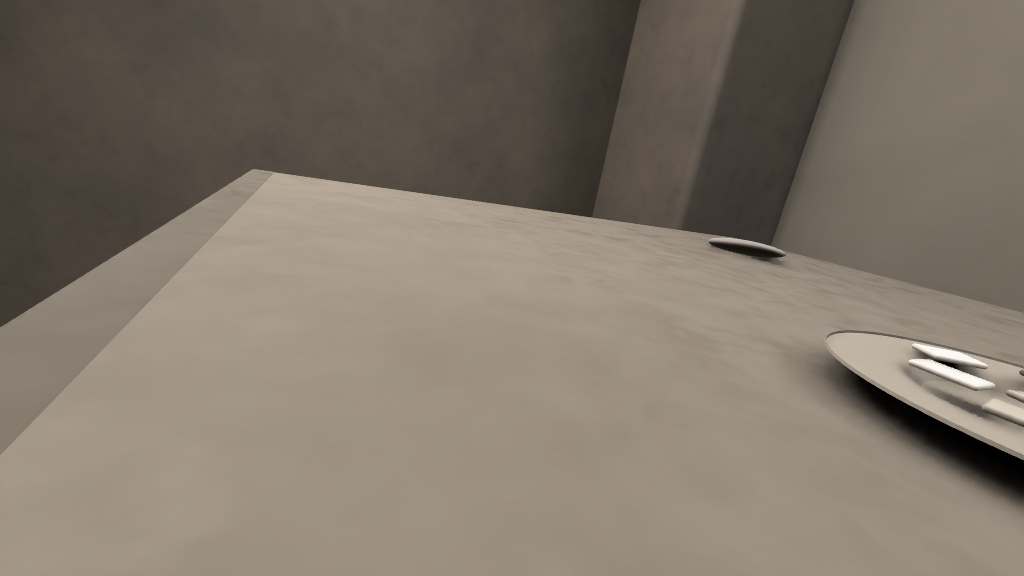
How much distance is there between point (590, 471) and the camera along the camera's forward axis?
11.5 cm

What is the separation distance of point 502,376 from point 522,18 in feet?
6.514

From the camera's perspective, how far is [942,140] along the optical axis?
1186 mm

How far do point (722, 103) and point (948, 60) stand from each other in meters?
0.561

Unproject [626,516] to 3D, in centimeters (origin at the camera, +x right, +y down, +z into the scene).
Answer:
(2.7, 5.3, 10.2)

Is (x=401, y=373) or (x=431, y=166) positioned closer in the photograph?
(x=401, y=373)

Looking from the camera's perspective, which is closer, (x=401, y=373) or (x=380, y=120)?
(x=401, y=373)

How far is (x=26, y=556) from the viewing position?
0.070 metres

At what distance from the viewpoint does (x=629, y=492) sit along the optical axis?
0.110 meters

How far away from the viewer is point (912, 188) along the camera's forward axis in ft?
4.070

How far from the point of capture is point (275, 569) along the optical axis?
7.5 centimetres

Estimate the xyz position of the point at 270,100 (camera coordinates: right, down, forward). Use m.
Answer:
(-0.852, -0.661, 1.549)

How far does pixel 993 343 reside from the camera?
37.9 cm

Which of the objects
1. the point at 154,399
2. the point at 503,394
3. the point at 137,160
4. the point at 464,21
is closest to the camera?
the point at 154,399

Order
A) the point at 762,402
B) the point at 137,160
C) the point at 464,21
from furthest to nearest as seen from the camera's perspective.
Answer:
the point at 464,21 > the point at 137,160 > the point at 762,402

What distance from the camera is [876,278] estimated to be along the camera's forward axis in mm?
741

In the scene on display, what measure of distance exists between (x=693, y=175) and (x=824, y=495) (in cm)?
140.3

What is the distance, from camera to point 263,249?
25.8cm

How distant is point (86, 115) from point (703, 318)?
6.256 feet

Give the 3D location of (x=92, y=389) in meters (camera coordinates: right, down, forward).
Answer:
(-0.106, 0.026, 0.111)

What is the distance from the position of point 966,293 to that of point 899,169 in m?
0.387

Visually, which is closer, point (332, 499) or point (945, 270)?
point (332, 499)

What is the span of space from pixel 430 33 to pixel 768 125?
1253mm
